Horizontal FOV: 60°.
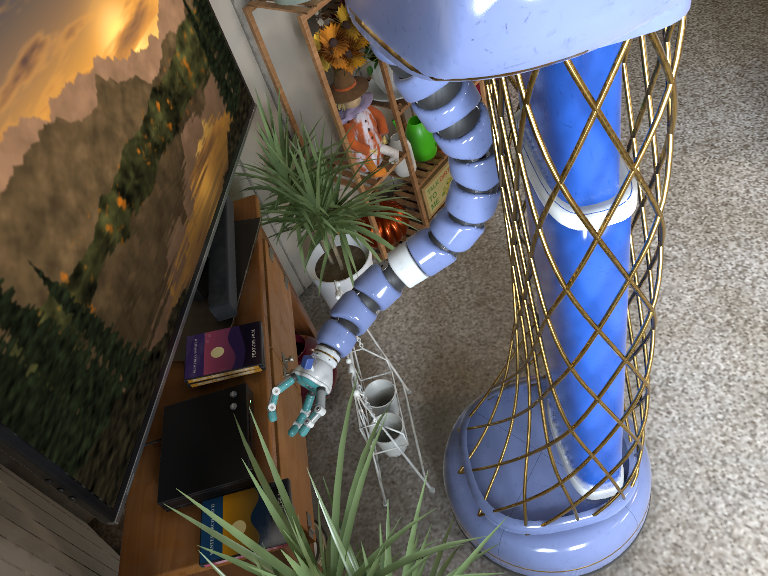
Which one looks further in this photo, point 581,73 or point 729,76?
point 729,76

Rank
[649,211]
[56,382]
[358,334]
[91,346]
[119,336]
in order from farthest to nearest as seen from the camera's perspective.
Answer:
[649,211], [358,334], [119,336], [91,346], [56,382]

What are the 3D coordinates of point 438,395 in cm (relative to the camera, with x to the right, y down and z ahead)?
(18.8, 37.0, 228.4)

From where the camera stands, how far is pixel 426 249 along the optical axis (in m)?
1.407

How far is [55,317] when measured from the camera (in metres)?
1.171

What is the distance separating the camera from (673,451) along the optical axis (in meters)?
1.961

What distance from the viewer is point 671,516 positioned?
1844mm

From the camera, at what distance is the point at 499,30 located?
0.599 metres

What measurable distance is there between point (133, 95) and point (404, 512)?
1397 millimetres

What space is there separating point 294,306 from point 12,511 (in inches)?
42.41

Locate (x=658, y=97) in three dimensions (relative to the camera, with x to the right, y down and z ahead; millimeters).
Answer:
(1260, -875, 3045)

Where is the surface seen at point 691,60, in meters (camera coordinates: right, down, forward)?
(1.468, -1.086, 3.166)

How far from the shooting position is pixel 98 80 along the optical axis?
136.8 centimetres

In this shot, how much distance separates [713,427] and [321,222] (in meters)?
1.351

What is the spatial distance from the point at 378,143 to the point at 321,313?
0.714 metres

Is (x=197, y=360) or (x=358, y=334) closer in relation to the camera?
(x=358, y=334)

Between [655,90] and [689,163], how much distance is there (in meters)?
0.545

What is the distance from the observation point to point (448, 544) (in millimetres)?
1137

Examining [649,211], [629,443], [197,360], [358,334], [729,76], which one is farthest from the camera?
[729,76]

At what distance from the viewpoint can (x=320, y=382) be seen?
1387mm

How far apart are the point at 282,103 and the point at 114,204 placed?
1055 millimetres

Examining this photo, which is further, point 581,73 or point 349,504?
point 349,504

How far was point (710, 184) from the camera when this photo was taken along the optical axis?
2.618 m
